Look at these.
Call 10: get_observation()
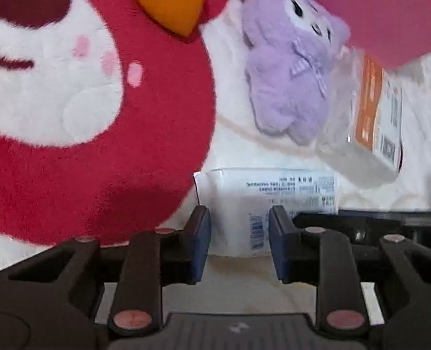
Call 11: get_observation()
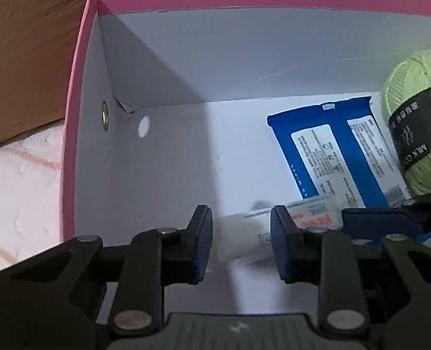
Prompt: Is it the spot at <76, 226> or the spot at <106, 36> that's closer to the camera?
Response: spot at <76, 226>

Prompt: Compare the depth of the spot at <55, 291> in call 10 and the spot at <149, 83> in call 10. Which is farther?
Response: spot at <149, 83> in call 10

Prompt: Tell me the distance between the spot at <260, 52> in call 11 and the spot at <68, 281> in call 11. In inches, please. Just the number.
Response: 7.6

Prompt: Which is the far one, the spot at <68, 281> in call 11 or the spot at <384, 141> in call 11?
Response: spot at <384, 141> in call 11

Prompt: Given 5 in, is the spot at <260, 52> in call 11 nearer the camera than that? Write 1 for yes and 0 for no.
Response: 0

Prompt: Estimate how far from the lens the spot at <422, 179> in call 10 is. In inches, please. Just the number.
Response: 11.7

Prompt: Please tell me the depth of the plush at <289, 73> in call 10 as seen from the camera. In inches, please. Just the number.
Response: 7.4

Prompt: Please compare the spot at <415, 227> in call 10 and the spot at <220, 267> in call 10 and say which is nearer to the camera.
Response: spot at <415, 227> in call 10

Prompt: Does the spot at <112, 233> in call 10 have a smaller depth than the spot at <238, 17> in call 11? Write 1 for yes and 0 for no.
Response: 1

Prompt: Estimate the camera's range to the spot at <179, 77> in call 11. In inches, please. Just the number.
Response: 9.4

